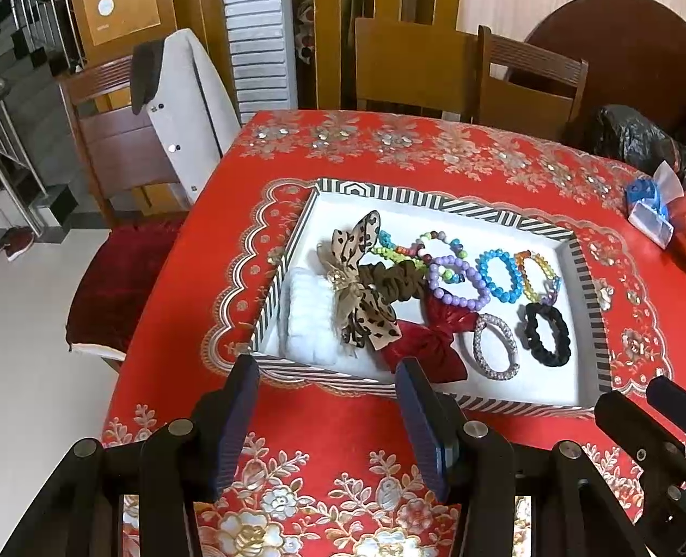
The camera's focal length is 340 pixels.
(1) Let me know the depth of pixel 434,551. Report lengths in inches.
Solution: Relative to the camera, pixel 434,551 sits at a depth of 7.2 inches.
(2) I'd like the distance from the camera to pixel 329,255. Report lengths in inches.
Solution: The range from the camera to pixel 329,255 is 12.5 inches.
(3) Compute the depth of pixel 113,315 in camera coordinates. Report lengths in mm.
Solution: Measured from the camera, pixel 113,315 is 652 millimetres away.
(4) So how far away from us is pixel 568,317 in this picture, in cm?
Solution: In this image, the depth of pixel 568,317 is roughly 31.1 centimetres.
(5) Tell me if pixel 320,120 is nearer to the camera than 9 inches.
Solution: No.
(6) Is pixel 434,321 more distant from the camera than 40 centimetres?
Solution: No.
